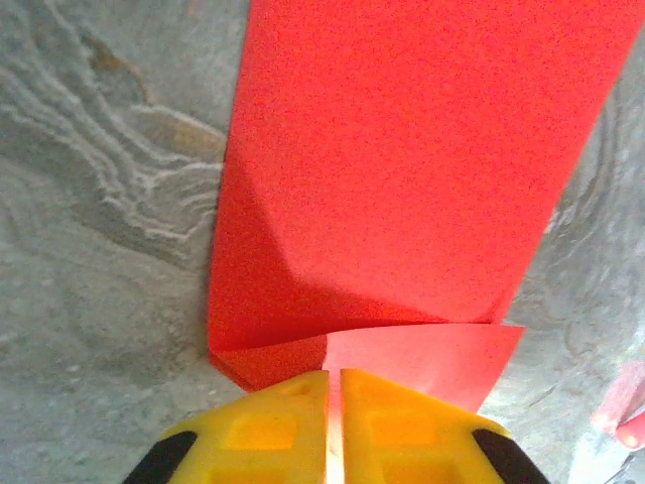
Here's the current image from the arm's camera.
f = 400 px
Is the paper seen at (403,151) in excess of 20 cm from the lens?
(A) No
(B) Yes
(A)
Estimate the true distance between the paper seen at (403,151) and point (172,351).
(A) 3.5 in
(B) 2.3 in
(B)
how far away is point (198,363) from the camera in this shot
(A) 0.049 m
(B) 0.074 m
(B)
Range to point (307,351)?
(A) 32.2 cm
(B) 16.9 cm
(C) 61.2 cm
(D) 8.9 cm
(D)
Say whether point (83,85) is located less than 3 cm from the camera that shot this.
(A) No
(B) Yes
(A)
